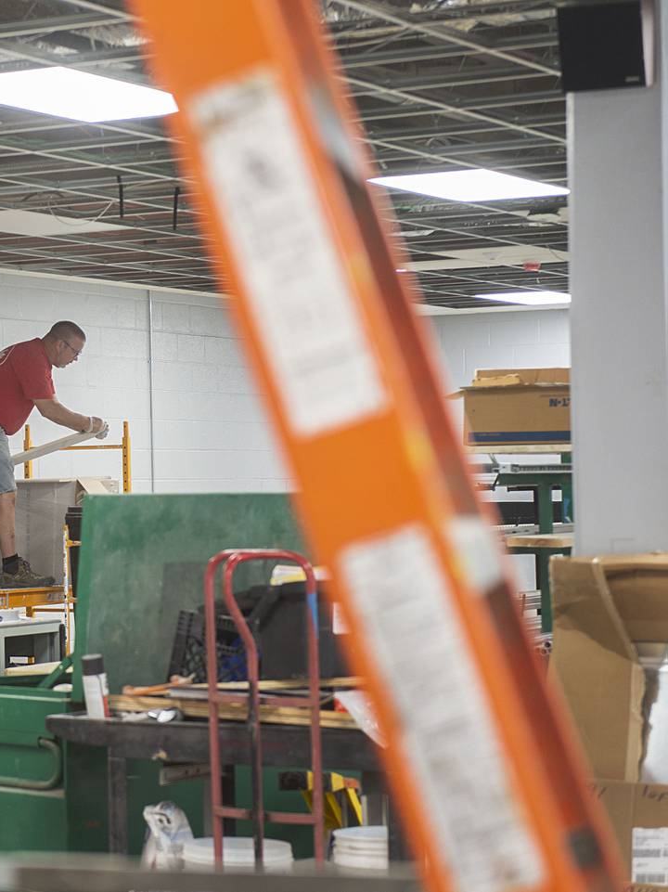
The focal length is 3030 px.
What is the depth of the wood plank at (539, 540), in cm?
1130.5
